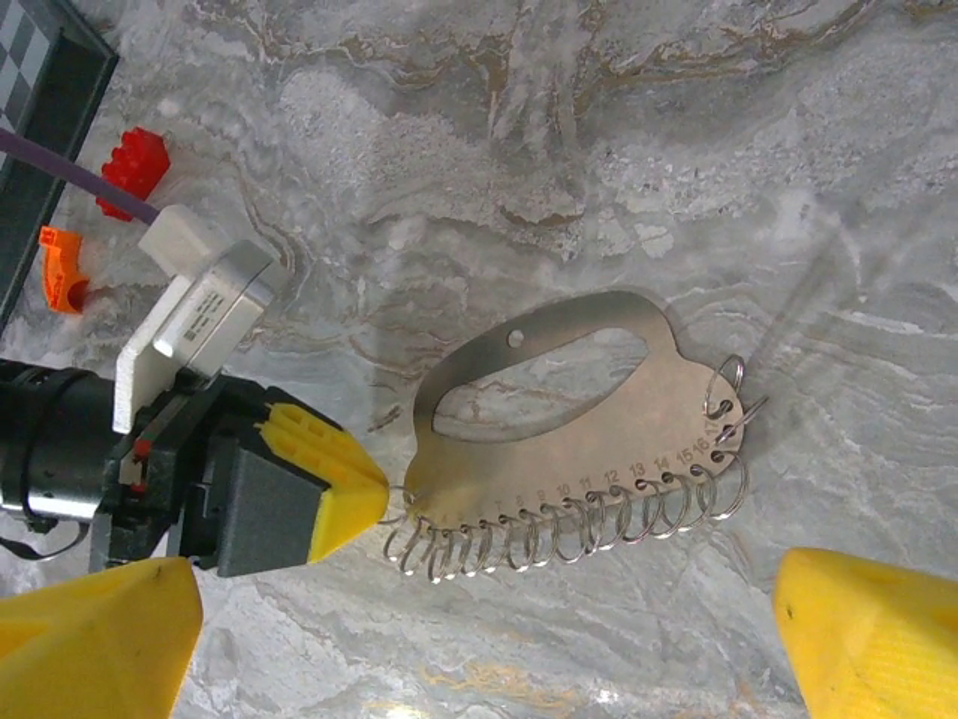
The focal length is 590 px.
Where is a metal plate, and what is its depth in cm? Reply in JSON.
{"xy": [650, 430], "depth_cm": 21.3}
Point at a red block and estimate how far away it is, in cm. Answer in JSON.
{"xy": [138, 165], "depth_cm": 41.3}
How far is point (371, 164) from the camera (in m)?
0.31
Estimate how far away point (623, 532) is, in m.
0.21
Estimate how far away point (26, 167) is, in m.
0.49
